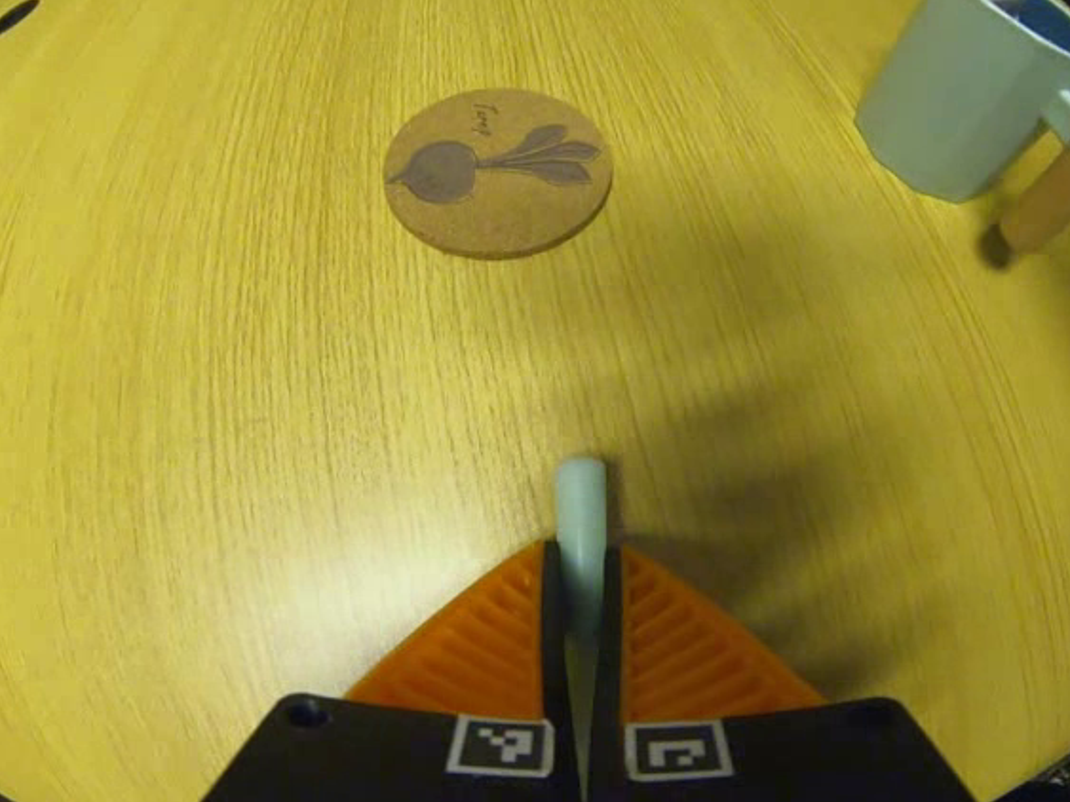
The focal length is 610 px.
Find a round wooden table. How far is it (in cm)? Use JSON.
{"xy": [137, 377], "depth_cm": 15.8}
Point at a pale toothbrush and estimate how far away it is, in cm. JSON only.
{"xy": [580, 495], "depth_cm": 14.6}
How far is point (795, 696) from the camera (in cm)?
7.9
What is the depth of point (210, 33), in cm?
24.2
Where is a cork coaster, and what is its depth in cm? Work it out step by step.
Position in the image: (498, 173)
Edge pixels: (384, 174), (612, 174)
Apparent span = 612 - 384 = 228 px
Physical span ≈ 8.0 cm
Depth = focal length · physical span / apparent span = 610 · 8.0 / 228 = 21.4 cm
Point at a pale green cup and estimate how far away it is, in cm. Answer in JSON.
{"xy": [958, 101], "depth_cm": 18.9}
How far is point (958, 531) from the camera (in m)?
0.17
